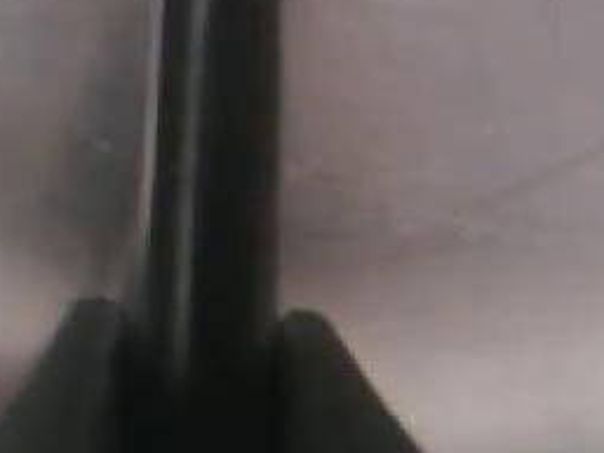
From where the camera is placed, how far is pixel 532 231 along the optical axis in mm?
137

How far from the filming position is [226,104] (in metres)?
0.12

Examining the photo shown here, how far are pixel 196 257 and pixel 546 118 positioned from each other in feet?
0.15

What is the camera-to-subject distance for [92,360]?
11.0cm

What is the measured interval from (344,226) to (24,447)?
0.171ft

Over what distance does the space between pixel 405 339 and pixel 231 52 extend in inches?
1.54

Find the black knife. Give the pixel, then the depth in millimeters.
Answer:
(215, 167), 118 millimeters

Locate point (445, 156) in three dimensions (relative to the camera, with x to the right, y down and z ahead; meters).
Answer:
(0.016, -0.008, 0.135)

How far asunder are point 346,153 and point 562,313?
0.03 metres

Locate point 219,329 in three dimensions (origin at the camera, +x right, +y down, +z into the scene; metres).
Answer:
(-0.008, 0.010, 0.116)

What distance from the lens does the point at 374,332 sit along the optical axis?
0.440ft

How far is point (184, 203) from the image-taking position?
11.8 cm

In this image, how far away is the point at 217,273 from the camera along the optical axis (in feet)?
0.38

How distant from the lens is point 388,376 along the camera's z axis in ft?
0.44

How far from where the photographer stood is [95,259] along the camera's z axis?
0.435 ft
